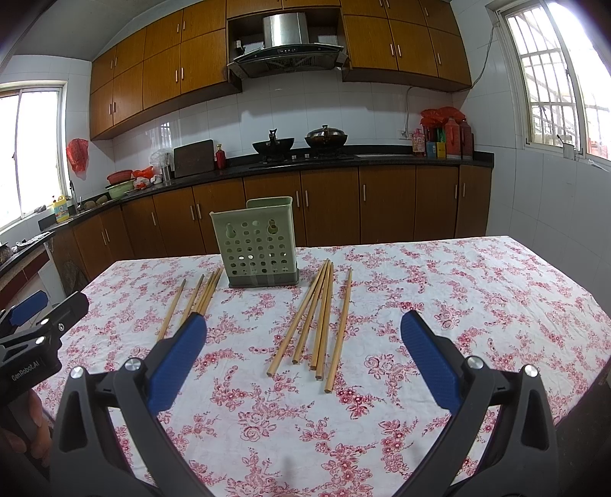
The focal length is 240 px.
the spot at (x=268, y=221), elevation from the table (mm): 118
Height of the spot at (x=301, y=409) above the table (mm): 0
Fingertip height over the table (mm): 134
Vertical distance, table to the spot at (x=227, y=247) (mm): 79
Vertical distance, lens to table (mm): 220
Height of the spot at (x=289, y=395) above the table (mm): 0
